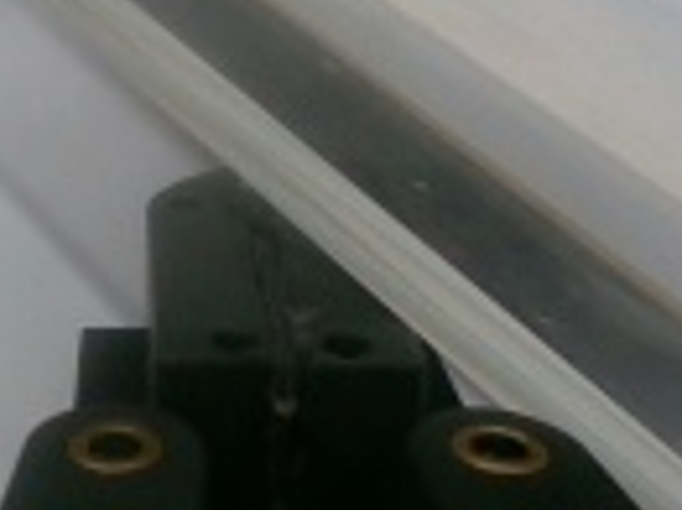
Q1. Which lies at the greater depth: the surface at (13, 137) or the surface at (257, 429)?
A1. The surface at (13, 137).

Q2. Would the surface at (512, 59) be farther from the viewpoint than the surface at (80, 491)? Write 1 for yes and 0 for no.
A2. 1

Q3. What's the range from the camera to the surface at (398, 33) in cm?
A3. Approx. 29.4 centimetres.

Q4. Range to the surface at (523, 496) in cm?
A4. Approx. 7.2 centimetres.

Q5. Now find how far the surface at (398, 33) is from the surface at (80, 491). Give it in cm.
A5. Approx. 23.9 centimetres.

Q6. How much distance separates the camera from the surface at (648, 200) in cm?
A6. Approx. 27.0 centimetres.

